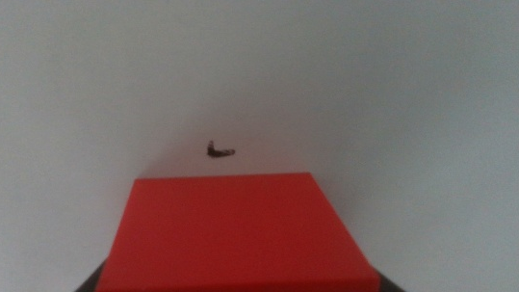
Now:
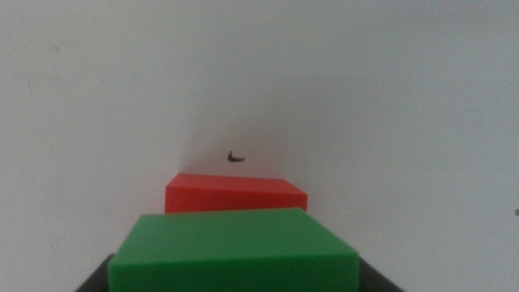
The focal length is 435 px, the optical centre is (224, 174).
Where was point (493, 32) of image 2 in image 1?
out of view
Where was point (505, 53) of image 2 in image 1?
out of view
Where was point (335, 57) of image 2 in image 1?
out of view
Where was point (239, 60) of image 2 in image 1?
out of view
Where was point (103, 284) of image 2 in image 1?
on the gripper
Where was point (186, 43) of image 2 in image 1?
out of view
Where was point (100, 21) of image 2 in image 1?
out of view
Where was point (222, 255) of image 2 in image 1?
moved
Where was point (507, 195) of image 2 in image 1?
out of view
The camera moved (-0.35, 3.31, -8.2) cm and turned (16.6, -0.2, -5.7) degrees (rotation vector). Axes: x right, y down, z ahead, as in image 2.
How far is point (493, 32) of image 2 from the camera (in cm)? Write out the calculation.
In image 1: out of view, so can't triangulate
Depth by eye ≈ 19.1 cm
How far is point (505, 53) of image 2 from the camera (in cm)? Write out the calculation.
In image 1: out of view, so can't triangulate
Depth by eye ≈ 19.1 cm
